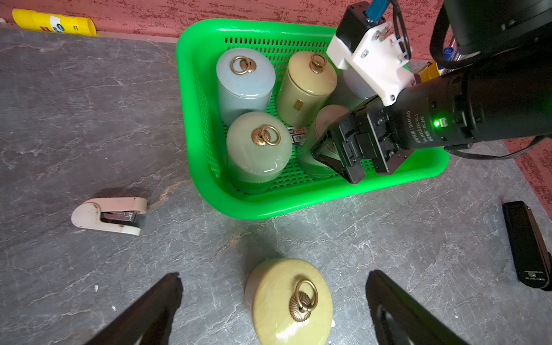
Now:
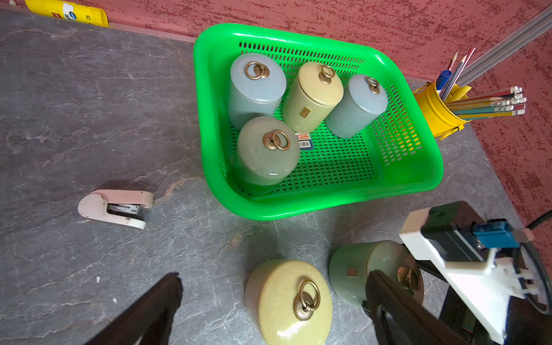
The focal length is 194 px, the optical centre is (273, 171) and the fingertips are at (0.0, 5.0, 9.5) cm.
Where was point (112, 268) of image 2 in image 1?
[110, 276]
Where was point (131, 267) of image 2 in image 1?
[129, 274]
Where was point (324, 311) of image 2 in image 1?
[323, 310]
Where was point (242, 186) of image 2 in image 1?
[237, 185]
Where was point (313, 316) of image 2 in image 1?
[311, 316]
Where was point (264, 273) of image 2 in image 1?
[259, 274]
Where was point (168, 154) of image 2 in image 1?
[161, 158]
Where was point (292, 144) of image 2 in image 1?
[284, 138]
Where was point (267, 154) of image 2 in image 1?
[257, 150]
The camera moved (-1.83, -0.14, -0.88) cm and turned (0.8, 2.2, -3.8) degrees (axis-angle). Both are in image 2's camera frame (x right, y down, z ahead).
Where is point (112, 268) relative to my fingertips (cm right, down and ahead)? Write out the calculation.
Match in image 1: (110, 276)
Lens distortion: small
Corrected for the turn = (110, 276) rotated by (-0.8, -2.2, 3.8) degrees = (88, 271)
Parallax in x = 88 - 112 = -24 px
Pixels from centre = 88 - 273 = -185 px
Depth = (focal length · move right - pixels from centre · move ahead) / parallax = (194 · (-1.83) - (-185) · (-0.88)) / (-24) = (-355.02 - 162.8) / (-24) = -517.82 / (-24) = 21.6 cm
Right of the camera ≈ -18.0 cm
Down from the camera ≈ 10.1 cm
From the fingertips = (right, down, depth) - fingertips = (-18.0, 10.1, 21.6) - (0.0, 5.0, 9.5) = (-18.0, 5.1, 12.1) cm
Between the fingers? no
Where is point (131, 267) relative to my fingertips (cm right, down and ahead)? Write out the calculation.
Match in image 1: (129, 274)
Lens distortion: small
Corrected for the turn = (129, 274) rotated by (-0.8, -2.2, 3.8) degrees = (109, 270)
Parallax in x = 109 - 131 = -22 px
Pixels from centre = 109 - 273 = -164 px
Depth = (focal length · move right - pixels from centre · move ahead) / parallax = (194 · (-1.83) - (-164) · (-0.88)) / (-22) = (-355.02 - 144.32) / (-22) = -499.34 / (-22) = 22.7 cm
Right of the camera ≈ -16.6 cm
Down from the camera ≈ 10.5 cm
From the fingertips = (right, down, depth) - fingertips = (-16.6, 10.5, 22.7) - (0.0, 5.0, 9.5) = (-16.6, 5.5, 13.2) cm
Between the fingers? no
